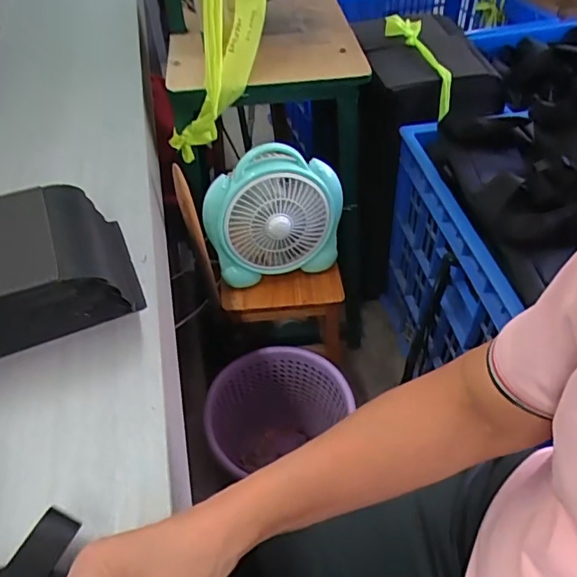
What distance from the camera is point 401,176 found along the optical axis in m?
1.046

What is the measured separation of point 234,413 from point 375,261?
49.0cm

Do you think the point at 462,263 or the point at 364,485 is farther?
the point at 462,263

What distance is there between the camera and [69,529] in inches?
14.43

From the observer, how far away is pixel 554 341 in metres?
0.300

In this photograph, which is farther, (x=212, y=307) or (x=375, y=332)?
(x=375, y=332)

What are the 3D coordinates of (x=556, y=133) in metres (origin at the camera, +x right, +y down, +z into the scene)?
(0.455, -0.263, 0.892)

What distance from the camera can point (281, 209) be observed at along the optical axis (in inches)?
34.34

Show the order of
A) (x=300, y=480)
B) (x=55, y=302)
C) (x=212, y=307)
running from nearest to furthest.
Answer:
(x=300, y=480) → (x=55, y=302) → (x=212, y=307)

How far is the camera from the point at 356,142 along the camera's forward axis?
102.8 centimetres

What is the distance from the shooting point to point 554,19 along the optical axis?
1.578m

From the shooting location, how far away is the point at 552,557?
1.087 feet

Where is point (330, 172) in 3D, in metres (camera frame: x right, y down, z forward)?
(0.070, -0.192, 0.874)

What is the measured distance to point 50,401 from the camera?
475 mm

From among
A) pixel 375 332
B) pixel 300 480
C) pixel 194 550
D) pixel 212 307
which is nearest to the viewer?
pixel 194 550

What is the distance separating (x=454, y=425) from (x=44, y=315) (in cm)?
37.3

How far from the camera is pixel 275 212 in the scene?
874mm

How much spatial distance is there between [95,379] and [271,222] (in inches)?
18.40

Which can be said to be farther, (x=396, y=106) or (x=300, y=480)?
(x=396, y=106)

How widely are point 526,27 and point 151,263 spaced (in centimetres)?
141.4

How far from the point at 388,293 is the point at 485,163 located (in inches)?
20.92

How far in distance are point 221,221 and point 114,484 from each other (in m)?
0.530

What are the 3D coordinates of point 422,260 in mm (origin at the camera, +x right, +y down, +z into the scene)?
(266, -55, 1038)
